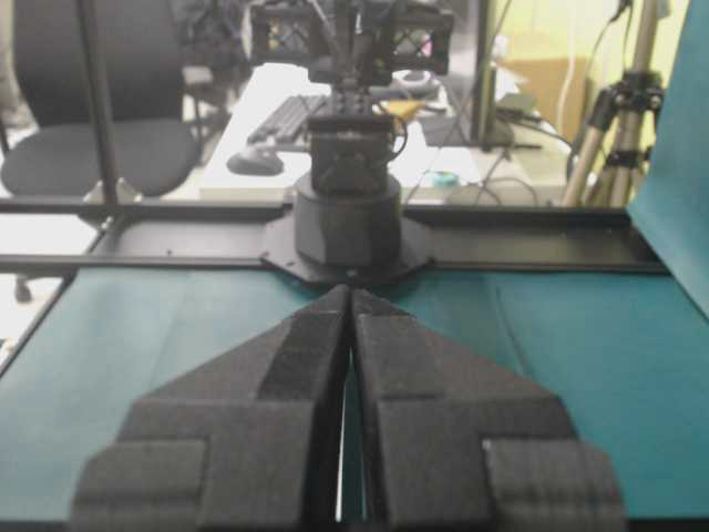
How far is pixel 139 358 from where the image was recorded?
0.635 m

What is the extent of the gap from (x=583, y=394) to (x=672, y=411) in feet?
0.233

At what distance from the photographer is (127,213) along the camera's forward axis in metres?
0.899

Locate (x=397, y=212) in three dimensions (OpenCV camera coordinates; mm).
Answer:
(49, -66, 747)

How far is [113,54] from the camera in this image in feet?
5.588

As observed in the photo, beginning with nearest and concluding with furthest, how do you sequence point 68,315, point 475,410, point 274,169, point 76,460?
point 475,410
point 76,460
point 68,315
point 274,169

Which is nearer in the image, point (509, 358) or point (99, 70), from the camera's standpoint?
point (509, 358)

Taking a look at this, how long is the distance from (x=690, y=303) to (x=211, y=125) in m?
2.447

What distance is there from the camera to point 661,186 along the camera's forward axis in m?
0.840

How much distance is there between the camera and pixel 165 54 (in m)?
1.741

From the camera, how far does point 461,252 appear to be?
82.6 centimetres

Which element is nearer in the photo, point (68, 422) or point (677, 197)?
point (68, 422)

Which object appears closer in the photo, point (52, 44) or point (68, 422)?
point (68, 422)

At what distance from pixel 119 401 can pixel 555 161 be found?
112.0 centimetres

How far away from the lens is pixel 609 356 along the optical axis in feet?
2.143

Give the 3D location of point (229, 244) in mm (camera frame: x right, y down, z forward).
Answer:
(-139, -37, 833)

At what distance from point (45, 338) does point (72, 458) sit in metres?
0.170

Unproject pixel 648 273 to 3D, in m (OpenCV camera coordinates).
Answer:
(0.328, -0.003, 0.790)

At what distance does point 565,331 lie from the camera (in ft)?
2.251

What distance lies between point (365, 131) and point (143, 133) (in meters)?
1.204

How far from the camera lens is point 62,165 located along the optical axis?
5.319 ft

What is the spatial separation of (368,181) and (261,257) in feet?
0.489

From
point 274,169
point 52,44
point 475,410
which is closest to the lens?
point 475,410
